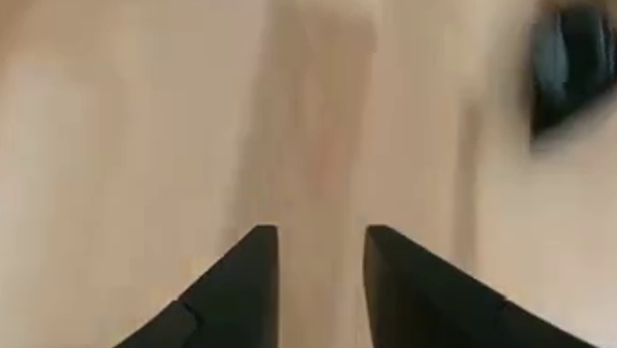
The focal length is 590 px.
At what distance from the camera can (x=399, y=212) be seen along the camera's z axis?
9.34 inches

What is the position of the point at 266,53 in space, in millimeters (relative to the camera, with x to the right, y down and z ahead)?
(-17, -48, 232)

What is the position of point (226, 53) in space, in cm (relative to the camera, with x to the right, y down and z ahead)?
(-3.2, -4.7, 22.7)

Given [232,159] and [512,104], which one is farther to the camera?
[512,104]

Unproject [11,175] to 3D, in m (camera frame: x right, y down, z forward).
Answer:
(-0.102, 0.001, 0.195)

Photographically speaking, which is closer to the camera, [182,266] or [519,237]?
[182,266]

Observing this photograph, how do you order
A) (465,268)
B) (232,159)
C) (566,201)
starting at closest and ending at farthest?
(232,159) → (465,268) → (566,201)

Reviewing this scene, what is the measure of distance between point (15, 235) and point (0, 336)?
0.03 meters

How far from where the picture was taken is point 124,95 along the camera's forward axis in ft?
0.70

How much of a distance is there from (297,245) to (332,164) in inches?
1.36

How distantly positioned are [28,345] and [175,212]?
0.211ft

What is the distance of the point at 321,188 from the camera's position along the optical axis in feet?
0.75

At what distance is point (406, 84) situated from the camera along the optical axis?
9.82 inches

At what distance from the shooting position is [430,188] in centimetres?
24.4

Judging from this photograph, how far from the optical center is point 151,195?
0.21m

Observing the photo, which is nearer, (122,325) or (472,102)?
(122,325)

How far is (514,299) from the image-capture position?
0.807ft

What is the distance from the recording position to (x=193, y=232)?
0.21m

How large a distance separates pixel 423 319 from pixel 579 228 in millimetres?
210

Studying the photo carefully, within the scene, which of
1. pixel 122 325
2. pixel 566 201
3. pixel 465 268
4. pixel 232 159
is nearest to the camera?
pixel 122 325

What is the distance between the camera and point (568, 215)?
262 mm

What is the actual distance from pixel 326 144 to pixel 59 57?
105 mm

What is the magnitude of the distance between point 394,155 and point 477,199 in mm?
41
